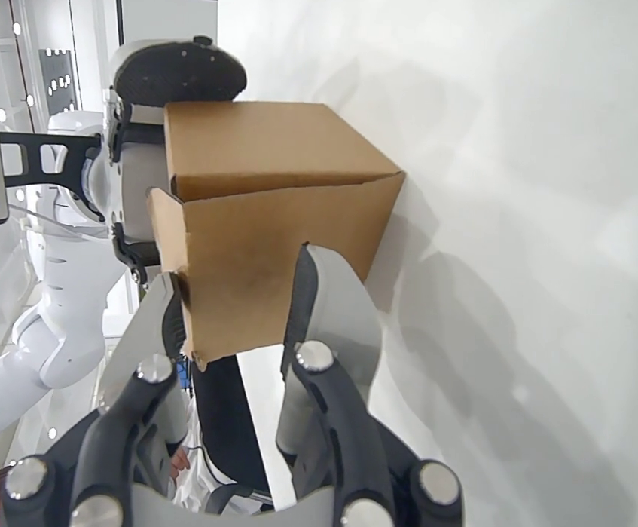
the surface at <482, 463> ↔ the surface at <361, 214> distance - 0.081 meters
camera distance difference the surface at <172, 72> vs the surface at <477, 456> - 0.035 meters
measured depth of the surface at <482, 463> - 0.100 meters
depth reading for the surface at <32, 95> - 5.065 meters
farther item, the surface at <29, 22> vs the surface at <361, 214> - the surface at <29, 22>
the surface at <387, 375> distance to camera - 0.143 meters
